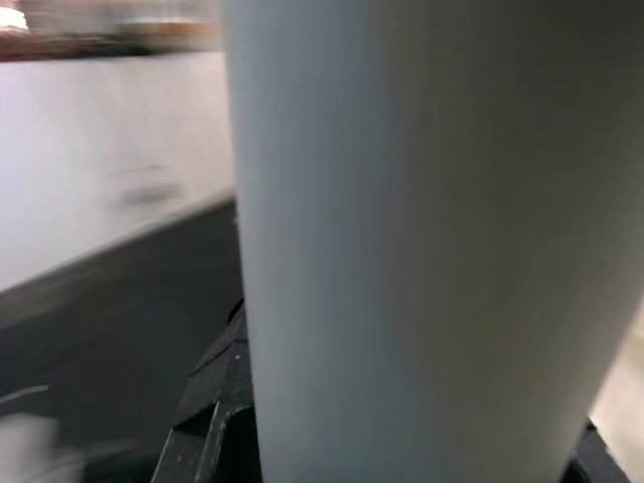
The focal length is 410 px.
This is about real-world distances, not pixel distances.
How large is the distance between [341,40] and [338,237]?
0.020m

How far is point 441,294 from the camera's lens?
46mm

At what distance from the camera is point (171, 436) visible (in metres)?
0.060

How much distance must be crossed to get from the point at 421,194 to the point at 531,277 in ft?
0.051

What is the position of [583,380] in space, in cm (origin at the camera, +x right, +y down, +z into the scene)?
(3.5, 2.0, 5.4)

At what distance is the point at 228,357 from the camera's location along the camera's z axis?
0.071 meters

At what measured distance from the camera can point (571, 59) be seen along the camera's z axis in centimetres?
3.7

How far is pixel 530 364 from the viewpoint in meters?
0.049

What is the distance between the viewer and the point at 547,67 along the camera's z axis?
3.7 cm

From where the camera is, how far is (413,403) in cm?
5.2

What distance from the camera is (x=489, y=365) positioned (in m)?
0.049

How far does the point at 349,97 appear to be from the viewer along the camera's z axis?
0.040 metres

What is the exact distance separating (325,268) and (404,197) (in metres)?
0.013

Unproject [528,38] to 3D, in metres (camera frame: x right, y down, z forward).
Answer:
(0.018, -0.017, 0.036)

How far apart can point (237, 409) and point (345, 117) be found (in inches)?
1.84

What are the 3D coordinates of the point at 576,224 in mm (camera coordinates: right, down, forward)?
(26, -1, 42)

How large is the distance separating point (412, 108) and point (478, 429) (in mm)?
43
